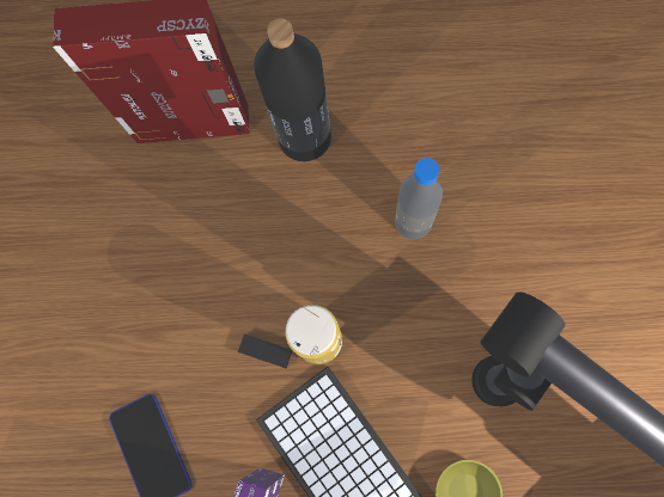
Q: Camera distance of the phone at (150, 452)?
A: 94.8 cm
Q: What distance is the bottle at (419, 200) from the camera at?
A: 85.1 cm
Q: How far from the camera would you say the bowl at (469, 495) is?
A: 91.3 cm
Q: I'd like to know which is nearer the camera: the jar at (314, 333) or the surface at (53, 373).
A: the jar at (314, 333)
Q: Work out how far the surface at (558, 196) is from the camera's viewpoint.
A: 101.4 cm
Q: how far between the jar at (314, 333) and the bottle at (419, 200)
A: 22.4 cm
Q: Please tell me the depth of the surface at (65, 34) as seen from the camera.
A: 78.9 cm
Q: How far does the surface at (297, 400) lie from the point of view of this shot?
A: 94.8 cm
